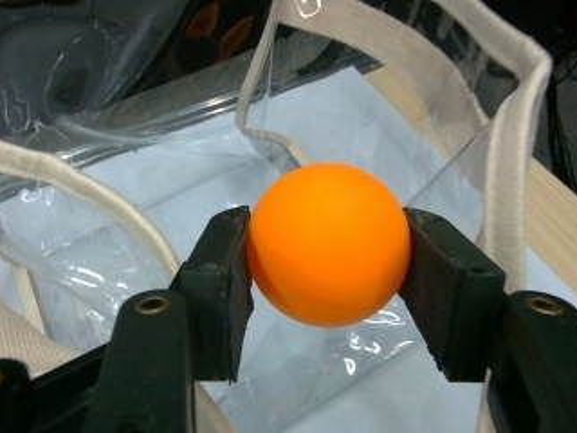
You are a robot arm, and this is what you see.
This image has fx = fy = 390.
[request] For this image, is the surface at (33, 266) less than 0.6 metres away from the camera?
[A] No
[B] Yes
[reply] [B] Yes
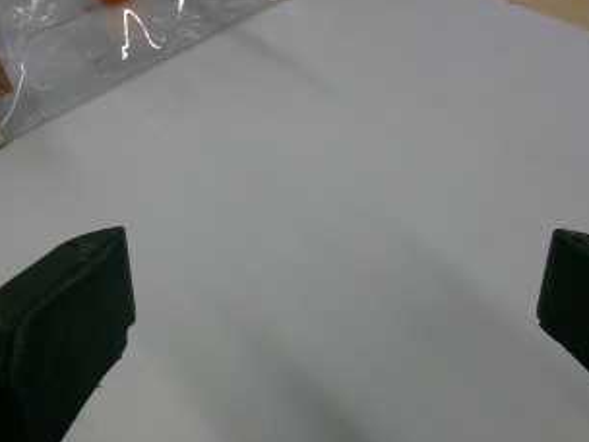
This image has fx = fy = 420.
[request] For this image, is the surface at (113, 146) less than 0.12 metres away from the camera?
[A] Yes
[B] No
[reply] [B] No
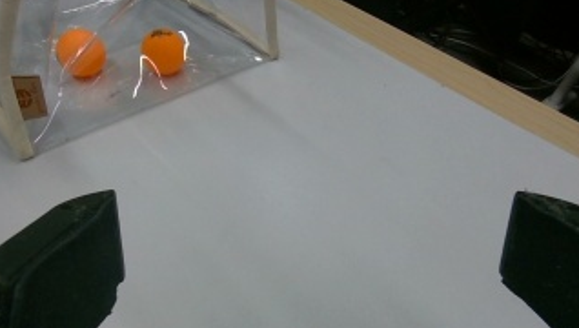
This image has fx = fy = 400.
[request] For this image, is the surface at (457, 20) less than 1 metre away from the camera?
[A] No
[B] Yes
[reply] [A] No
